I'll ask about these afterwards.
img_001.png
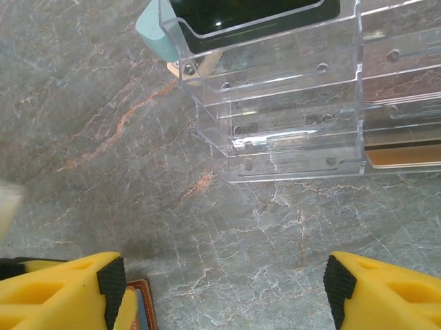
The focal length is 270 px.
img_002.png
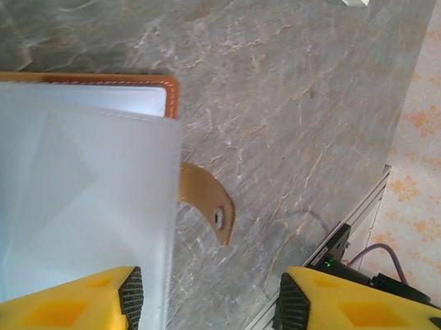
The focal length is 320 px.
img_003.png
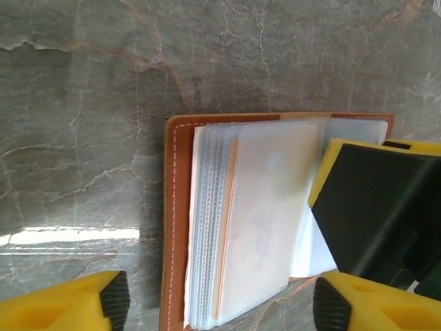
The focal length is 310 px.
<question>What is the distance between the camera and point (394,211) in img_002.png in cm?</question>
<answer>66 cm.</answer>
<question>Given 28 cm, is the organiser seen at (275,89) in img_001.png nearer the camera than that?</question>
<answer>Yes.</answer>
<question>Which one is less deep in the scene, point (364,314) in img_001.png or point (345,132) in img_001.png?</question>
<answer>Point (364,314) in img_001.png.</answer>
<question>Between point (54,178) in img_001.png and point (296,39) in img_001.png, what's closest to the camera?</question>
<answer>Point (296,39) in img_001.png.</answer>
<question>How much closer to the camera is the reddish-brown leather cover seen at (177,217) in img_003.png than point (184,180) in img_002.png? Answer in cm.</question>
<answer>3 cm.</answer>
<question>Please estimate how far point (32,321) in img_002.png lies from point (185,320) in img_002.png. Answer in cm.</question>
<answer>18 cm.</answer>
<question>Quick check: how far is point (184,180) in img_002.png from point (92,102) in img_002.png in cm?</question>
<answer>6 cm.</answer>
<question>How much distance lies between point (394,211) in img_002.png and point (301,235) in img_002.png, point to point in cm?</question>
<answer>40 cm.</answer>
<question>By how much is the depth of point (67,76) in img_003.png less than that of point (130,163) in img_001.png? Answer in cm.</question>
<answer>16 cm.</answer>
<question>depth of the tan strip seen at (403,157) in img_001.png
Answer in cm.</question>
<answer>17 cm.</answer>
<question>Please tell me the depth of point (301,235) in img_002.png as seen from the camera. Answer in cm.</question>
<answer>36 cm.</answer>
